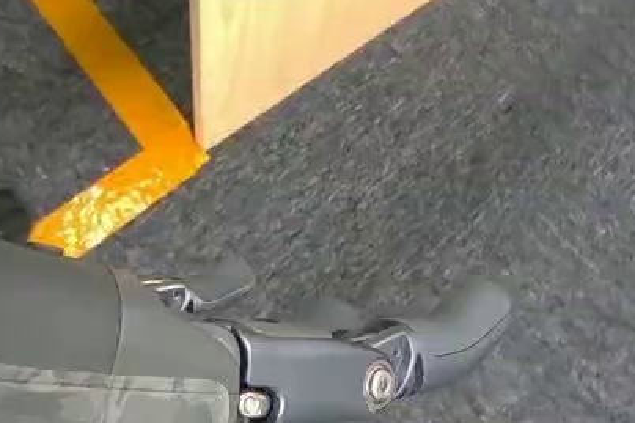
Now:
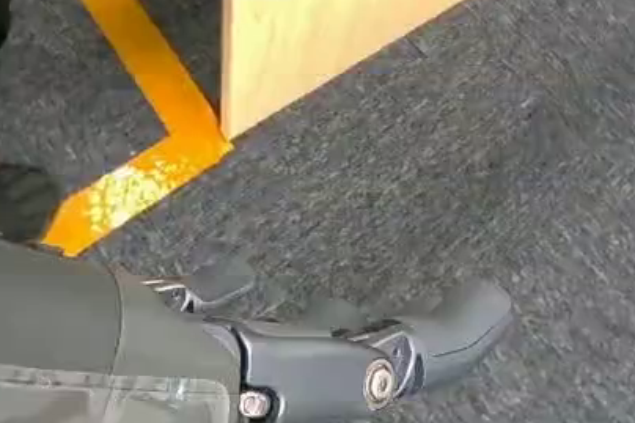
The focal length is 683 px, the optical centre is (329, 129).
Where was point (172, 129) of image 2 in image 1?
[145, 143]
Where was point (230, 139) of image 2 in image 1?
[206, 149]
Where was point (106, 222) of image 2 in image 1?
[81, 242]
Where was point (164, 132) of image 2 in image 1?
[137, 147]
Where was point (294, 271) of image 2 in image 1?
[279, 280]
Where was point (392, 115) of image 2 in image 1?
[369, 117]
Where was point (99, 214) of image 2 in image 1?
[74, 235]
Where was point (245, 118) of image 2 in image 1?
[221, 127]
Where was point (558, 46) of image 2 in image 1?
[531, 39]
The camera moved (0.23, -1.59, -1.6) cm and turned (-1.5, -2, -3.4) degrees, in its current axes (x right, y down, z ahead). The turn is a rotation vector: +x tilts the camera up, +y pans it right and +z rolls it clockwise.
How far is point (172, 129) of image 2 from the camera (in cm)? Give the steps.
Match in image 1: (145, 143)
Lens distortion: small
With the camera's turn undone = (145, 143) rotated by (1.5, 2, 3.4) degrees = (170, 115)
Disparity in y = 115 - 129 = -14 px
Pixels from centre = 115 - 129 = -14 px
Depth = (focal length · move down - pixels from centre · move ahead) / disparity = (683 · (-1.59) - (-14) · (-1.6)) / (-14) = (-1085.97 - 22.4) / (-14) = -1108.37 / (-14) = 79.2 cm
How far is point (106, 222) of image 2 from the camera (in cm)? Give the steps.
Match in image 1: (81, 242)
Lens distortion: small
With the camera's turn undone = (81, 242) rotated by (1.5, 2, 3.4) degrees = (103, 209)
Disparity in y = 209 - 222 = -13 px
Pixels from centre = 209 - 129 = 80 px
Depth = (focal length · move down - pixels from centre · move ahead) / disparity = (683 · (-1.59) - 80 · (-1.6)) / (-13) = (-1085.97 - (-128)) / (-13) = -957.97 / (-13) = 73.7 cm
